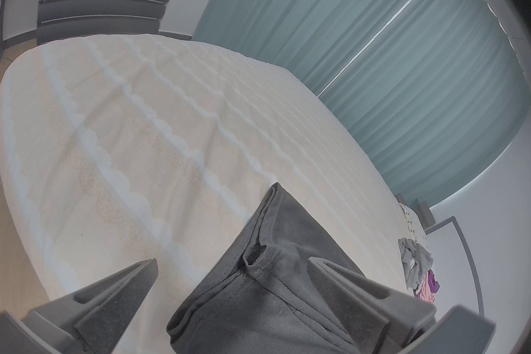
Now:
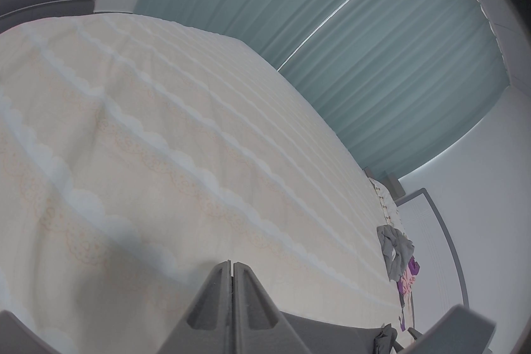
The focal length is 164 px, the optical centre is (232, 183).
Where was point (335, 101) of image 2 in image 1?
[370, 127]
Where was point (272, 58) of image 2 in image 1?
[313, 85]
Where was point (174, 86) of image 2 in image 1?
[253, 98]
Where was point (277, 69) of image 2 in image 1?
[317, 95]
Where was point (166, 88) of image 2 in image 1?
[250, 99]
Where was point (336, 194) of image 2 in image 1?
[357, 190]
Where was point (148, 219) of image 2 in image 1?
[252, 148]
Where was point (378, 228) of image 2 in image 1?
[400, 240]
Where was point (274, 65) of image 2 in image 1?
[315, 92]
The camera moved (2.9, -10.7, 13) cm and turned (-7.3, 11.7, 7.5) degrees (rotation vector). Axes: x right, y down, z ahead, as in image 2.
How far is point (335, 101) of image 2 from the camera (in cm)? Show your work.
Match in image 1: (370, 127)
Lens distortion: too large to triangulate
Depth ≈ 116.7 cm
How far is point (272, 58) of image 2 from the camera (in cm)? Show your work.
Match in image 1: (313, 85)
Lens distortion: too large to triangulate
Depth ≈ 111.5 cm
